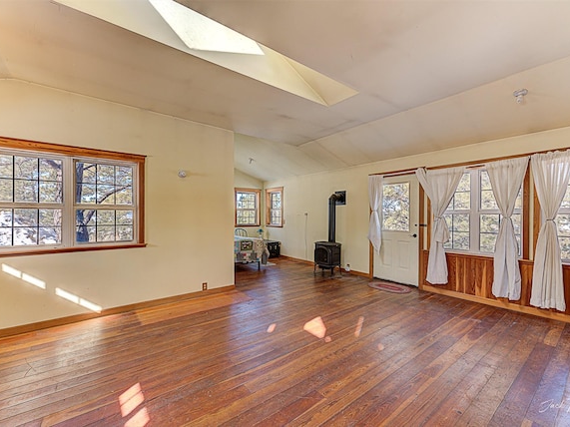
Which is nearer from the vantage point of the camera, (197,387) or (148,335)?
(197,387)

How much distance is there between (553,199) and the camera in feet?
10.7

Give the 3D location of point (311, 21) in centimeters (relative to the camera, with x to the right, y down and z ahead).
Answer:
(21, -147, 201)

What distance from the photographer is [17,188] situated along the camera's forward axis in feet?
9.82

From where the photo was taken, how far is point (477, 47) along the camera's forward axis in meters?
2.27

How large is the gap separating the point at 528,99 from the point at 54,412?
526cm

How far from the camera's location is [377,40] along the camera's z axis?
2198 mm

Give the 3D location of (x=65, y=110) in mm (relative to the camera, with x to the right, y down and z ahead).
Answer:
(-2603, -1227, 3164)

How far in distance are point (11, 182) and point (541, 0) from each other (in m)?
5.06

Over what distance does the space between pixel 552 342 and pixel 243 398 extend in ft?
10.5

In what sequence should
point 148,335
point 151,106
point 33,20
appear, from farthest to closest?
point 151,106 → point 148,335 → point 33,20

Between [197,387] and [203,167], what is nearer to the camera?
[197,387]

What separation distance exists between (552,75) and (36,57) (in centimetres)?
507

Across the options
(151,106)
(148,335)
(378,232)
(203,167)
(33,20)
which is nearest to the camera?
(33,20)

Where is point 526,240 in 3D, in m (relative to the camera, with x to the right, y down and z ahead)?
(3.34, 0.38, 3.58)

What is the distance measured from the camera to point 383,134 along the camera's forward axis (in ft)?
14.5

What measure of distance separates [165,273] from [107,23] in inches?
119

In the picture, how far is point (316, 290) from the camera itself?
457 cm

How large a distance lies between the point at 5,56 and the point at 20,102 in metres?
0.60

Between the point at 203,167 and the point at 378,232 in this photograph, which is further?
the point at 378,232

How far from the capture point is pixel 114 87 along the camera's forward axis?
304cm

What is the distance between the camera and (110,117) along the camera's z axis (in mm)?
3462

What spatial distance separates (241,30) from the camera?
2.13 m
